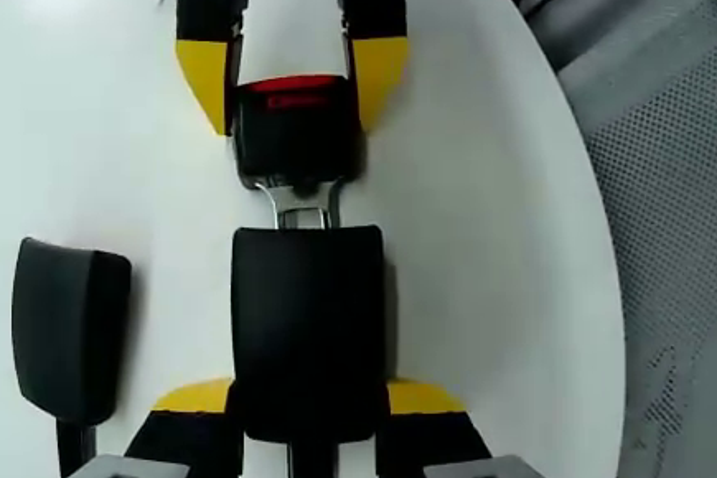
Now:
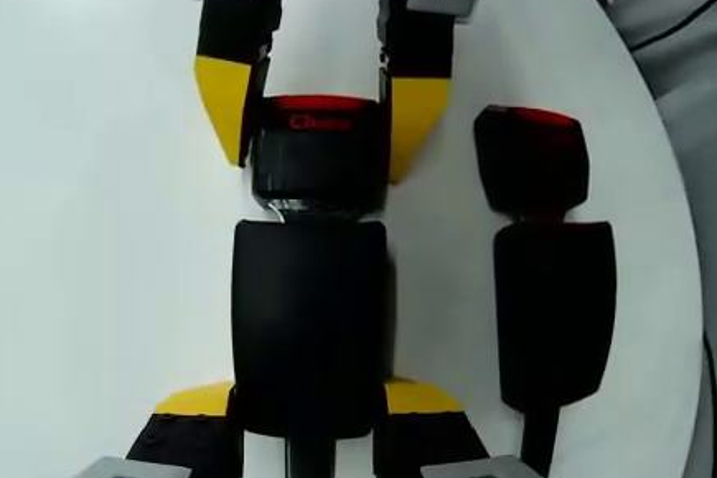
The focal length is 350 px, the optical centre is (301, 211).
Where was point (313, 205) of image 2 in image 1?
moved
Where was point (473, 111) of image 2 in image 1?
hidden
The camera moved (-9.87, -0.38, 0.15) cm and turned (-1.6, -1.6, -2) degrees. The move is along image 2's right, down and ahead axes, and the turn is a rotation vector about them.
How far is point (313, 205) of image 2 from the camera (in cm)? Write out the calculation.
Same point in image 1: it moved, so can't triangulate
Depth ≈ 12.5 cm
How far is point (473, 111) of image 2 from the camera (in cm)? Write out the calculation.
Same point in image 1: hidden, so can't triangulate
Depth ≈ 16.1 cm
